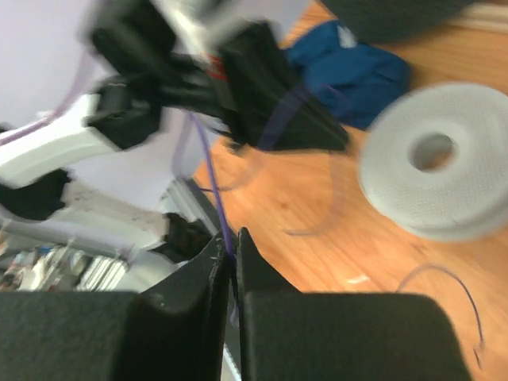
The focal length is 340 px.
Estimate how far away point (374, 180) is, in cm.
47.6
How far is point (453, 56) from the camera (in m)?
0.531
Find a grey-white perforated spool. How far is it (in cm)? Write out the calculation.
Position in the image: (448, 167)
Endpoints: (433, 86), (462, 240)
Size in pixels = √((462 − 433)² + (240 − 86)²) = 157 px
Actual size ≈ 20.7 cm
Distance = focal length × actual size ÷ size in pixels = 340 × 20.7 ÷ 157 = 44.8 cm
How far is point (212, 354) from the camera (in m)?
0.064
